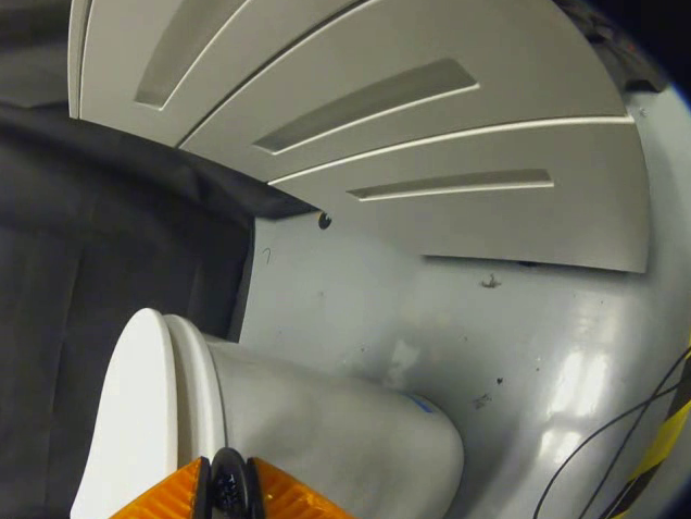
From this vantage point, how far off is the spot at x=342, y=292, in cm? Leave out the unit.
70.3

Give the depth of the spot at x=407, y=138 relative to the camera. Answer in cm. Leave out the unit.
24.3

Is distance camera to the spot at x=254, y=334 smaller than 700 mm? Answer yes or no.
no

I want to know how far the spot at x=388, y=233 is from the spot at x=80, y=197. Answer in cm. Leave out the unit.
94.5

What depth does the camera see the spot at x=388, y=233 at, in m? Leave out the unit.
0.479

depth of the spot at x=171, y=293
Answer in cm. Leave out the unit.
94.4

